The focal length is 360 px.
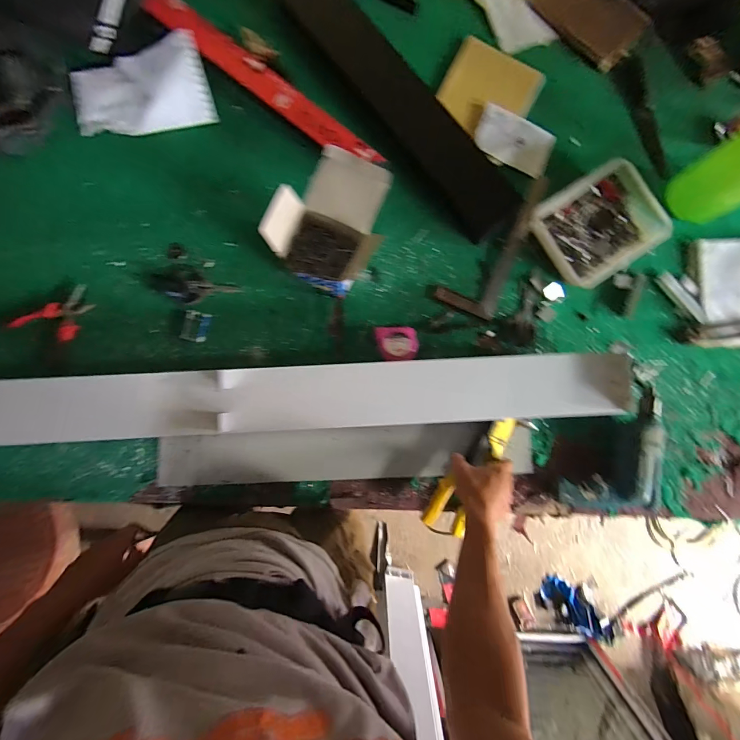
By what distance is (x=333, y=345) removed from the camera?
25.76 inches

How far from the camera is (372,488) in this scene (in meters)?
0.641

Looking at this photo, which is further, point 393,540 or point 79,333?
point 393,540

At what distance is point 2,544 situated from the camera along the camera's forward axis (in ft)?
2.681

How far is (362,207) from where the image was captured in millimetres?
579

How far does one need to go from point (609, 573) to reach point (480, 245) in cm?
138.5

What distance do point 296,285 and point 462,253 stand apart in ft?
1.048

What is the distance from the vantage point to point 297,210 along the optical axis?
1.863 ft

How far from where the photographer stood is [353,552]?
0.543 meters

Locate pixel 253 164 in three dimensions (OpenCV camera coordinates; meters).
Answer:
(-0.219, -0.387, 0.669)

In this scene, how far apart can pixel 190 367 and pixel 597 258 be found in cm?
77.5

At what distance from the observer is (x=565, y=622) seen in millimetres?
1276

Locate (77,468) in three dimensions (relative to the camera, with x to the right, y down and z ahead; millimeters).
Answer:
(-511, 171, 621)

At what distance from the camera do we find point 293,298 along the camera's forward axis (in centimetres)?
65.1

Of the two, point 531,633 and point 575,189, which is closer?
point 575,189

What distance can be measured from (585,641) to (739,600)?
2.372 feet

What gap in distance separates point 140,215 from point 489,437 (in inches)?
29.57

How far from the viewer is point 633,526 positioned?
1329mm

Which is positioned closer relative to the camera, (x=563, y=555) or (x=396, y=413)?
(x=396, y=413)

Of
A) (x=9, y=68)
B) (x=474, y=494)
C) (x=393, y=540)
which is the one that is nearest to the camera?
(x=474, y=494)

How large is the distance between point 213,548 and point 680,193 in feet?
3.359

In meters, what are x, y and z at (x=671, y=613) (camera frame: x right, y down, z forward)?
(1.130, 0.914, 1.332)

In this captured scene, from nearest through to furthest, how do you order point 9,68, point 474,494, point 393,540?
point 474,494, point 9,68, point 393,540
